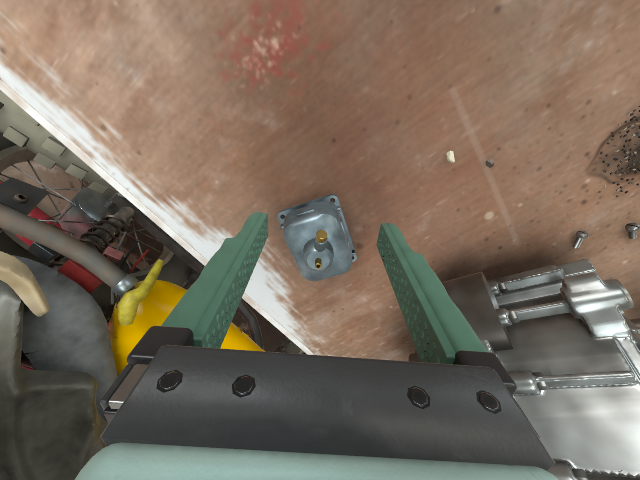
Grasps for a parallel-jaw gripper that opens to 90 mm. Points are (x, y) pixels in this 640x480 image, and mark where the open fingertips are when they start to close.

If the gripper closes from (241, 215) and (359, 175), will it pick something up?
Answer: No

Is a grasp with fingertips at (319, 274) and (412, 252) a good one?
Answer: No

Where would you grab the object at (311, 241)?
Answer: [[280, 252], [361, 227]]

